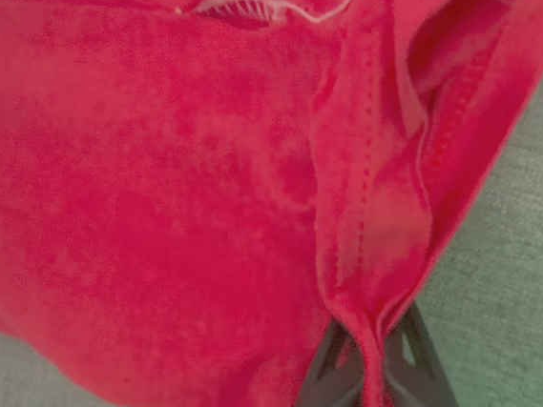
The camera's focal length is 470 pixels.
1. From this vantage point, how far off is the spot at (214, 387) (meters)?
About 0.116 m.
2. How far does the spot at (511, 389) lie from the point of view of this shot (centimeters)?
9.5 cm or so.
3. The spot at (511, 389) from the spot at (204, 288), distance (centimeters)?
Best guess: 7.8 cm.
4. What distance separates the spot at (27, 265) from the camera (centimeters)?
13.9 cm or so.
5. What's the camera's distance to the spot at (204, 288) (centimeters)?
That's 12.1 cm.
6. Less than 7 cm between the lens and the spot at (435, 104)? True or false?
False
